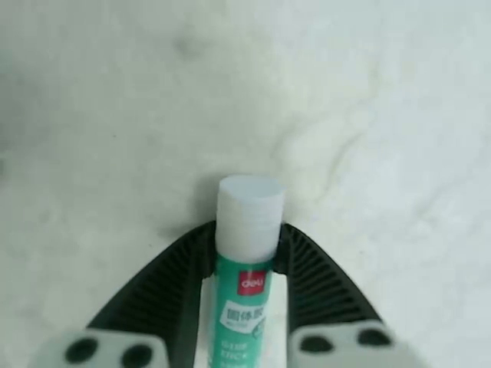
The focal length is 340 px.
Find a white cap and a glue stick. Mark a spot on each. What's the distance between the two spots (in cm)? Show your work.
White cap: pixel (249, 202), depth ≈ 11.5 cm
Glue stick: pixel (245, 300), depth ≈ 12.3 cm
Gap across the image ≈ 3.5 cm
Depth gap = 12.3 - 11.5 = 0.8 cm
Straight-line distance = sqrt(gap across the image^2 + depth gap^2) = sqrt(3.5^2 + 0.8^2) = 3.6 cm
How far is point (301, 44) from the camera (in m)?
0.113
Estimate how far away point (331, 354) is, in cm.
7.3
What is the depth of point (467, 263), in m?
0.146
